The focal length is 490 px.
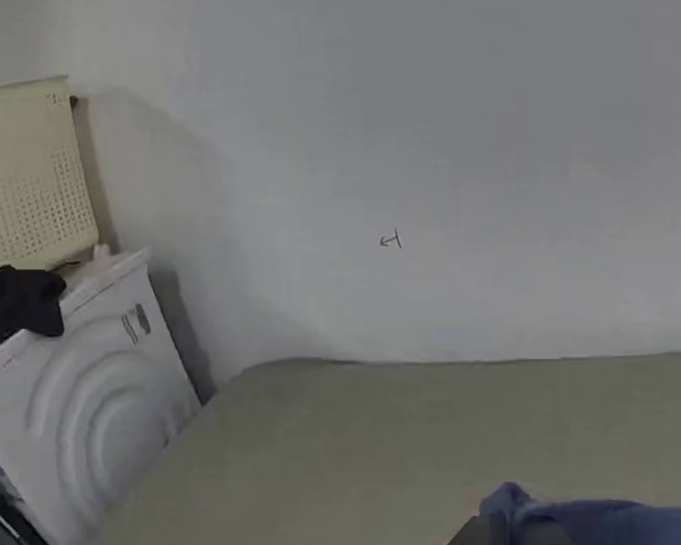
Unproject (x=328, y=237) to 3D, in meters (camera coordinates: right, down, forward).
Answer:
(-0.028, -0.077, 1.098)

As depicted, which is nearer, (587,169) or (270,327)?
(587,169)

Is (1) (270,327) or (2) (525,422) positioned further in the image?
(1) (270,327)

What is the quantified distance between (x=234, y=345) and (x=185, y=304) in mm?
183

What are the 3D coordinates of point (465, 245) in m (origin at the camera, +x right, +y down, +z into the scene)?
(0.249, -0.057, 0.971)

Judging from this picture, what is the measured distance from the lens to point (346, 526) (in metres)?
0.684

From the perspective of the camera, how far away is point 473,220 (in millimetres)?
945

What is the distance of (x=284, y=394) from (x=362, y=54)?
73.4cm

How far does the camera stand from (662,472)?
581 millimetres

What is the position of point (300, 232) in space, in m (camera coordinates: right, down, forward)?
(-0.092, -0.090, 1.125)

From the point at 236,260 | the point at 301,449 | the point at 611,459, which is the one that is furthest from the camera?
the point at 236,260

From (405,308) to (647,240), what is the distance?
0.535m

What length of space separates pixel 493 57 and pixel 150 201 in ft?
3.045

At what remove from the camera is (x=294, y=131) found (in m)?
1.045

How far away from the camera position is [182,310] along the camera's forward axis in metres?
1.385

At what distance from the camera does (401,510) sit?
2.247 feet

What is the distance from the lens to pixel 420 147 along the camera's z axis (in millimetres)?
942

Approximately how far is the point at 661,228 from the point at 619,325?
0.226 m

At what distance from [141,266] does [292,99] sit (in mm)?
533

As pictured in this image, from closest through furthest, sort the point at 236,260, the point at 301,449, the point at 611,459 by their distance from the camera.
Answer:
the point at 611,459, the point at 301,449, the point at 236,260

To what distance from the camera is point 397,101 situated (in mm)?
931

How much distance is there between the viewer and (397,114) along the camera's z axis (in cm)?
93.9

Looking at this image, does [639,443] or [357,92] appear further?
[357,92]
